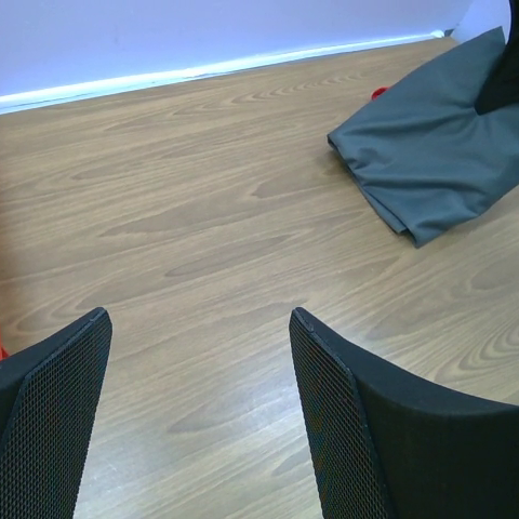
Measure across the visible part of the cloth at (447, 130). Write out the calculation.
Physical span ≈ 18.1 cm
Edge pixels: (408, 74), (496, 200)
Apparent span = √((496 − 408)² + (200 − 74)²) = 154 px
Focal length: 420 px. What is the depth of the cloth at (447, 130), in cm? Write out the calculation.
Distance = focal length × physical span / apparent span = 420 × 18.1 / 154 = 49.4 cm
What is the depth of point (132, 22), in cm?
56.2
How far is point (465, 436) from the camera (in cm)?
4.5
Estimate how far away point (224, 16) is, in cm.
61.0
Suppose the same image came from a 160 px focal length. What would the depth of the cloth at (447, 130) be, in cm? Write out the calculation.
Distance = focal length × physical span / apparent span = 160 × 18.1 / 154 = 18.8 cm
